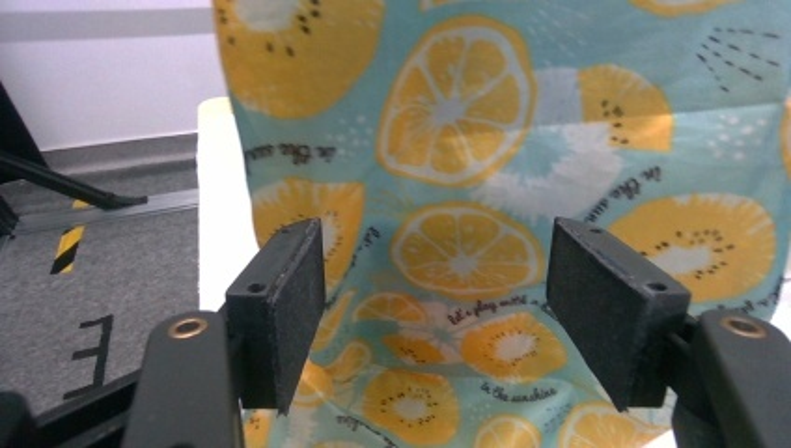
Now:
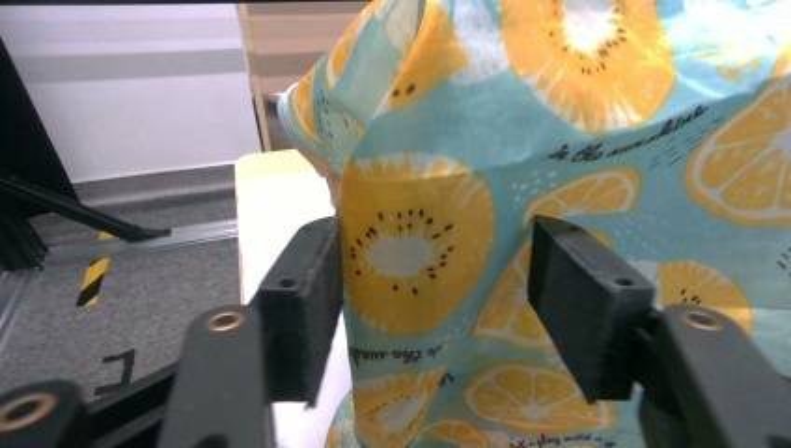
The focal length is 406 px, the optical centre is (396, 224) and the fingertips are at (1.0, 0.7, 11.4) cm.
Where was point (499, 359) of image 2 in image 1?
[421, 203]
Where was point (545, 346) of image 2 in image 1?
[465, 179]
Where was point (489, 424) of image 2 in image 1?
[425, 293]
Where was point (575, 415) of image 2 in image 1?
[503, 262]
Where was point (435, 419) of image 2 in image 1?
[369, 292]
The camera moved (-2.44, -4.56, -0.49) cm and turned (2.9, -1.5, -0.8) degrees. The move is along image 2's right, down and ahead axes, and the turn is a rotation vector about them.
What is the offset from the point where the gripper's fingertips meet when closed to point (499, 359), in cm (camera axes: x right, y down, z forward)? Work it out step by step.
In image 1: (421, 203)
Lens distortion: small
Corrected for the turn = (421, 203) rotated by (-2.9, 1.5, 0.8) degrees = (432, 224)
Disparity in y = 224 − 359 = -135 px
Pixels from centre = 224 − 224 = 0 px
Depth = (focal length × move down − pixels from centre × move ahead) ÷ disparity = (406 × (-4.56) − 0 × (-0.49)) ÷ (-135) = (-1851.36 − 0) ÷ (-135) = -1851.36 ÷ (-135) = 13.7 cm
Right of the camera = (x − centre x) × depth ÷ focal length = (499 − 396) × 13.7 ÷ 406 = 3.5 cm
Down from the camera = (y − centre y) × depth ÷ focal length = (359 − 224) × 13.7 ÷ 406 = 4.6 cm
From the fingertips = (right, down, depth) − fingertips = (3.5, 4.6, 13.7) − (1.0, 0.7, 11.4) = (2.5, 3.9, 2.3) cm
Between the fingers? no
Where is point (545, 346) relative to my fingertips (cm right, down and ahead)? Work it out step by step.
In image 1: (465, 179)
Lens distortion: small
Corrected for the turn = (465, 179) rotated by (-2.9, 1.5, 0.8) degrees = (476, 201)
Disparity in y = 201 − 346 = -145 px
Pixels from centre = 201 − 224 = -23 px
Depth = (focal length × move down − pixels from centre × move ahead) ÷ disparity = (406 × (-4.56) − (-23) × (-0.49)) ÷ (-145) = (-1851.36 − 11.27) ÷ (-145) = -1862.63 ÷ (-145) = 12.8 cm
Right of the camera = (x − centre x) × depth ÷ focal length = (545 − 396) × 12.8 ÷ 406 = 4.7 cm
Down from the camera = (y − centre y) × depth ÷ focal length = (346 − 224) × 12.8 ÷ 406 = 3.8 cm
From the fingertips = (right, down, depth) − fingertips = (4.7, 3.8, 12.8) − (1.0, 0.7, 11.4) = (3.7, 3.1, 1.4) cm
Between the fingers? no
